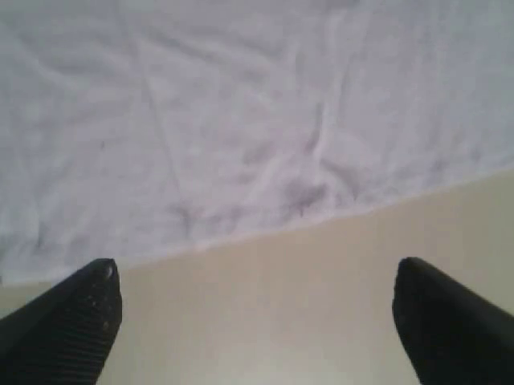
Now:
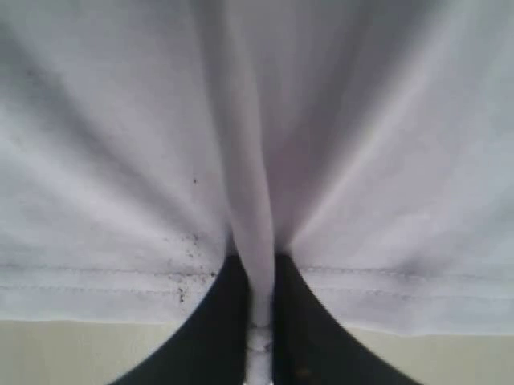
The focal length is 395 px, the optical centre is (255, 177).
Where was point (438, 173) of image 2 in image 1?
[394, 146]
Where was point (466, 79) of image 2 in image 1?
[393, 117]
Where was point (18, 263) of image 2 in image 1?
[267, 212]
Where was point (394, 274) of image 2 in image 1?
[391, 185]
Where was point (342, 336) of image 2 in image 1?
on the gripper
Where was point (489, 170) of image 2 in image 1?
[408, 142]
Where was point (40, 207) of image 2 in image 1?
[276, 187]
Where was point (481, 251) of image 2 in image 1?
[415, 170]
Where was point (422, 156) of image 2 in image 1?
[388, 142]
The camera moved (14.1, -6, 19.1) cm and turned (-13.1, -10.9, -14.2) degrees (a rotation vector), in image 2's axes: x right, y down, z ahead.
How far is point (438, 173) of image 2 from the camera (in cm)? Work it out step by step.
Match in image 1: (394, 146)
Lens distortion: small
Corrected for the turn = (394, 146) rotated by (13.1, 10.9, 14.2) degrees = (508, 96)
Disparity in y = 96 - 173 = -77 px
Pixels from centre = 96 - 177 = -81 px
Depth = (focal length × move down - pixels from centre × move ahead) / disparity = (395 × (-6) - (-81) × 19.1) / (-77) = (-2370 - (-1547.1)) / (-77) = -822.9 / (-77) = 10.7 cm
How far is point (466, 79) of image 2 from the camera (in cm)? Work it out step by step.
Match in image 1: (393, 117)
Lens distortion: small
Corrected for the turn = (393, 117) rotated by (13.1, 10.9, 14.2) degrees = (520, 62)
Disparity in x = 520 - 466 = 54 px
Pixels from centre = 520 - 255 = 265 px
Depth = (focal length × move right - pixels from centre × move ahead) / disparity = (395 × 14.1 - 265 × 19.1) / 54 = (5569.5 - 5061.5) / 54 = 508 / 54 = 9.4 cm
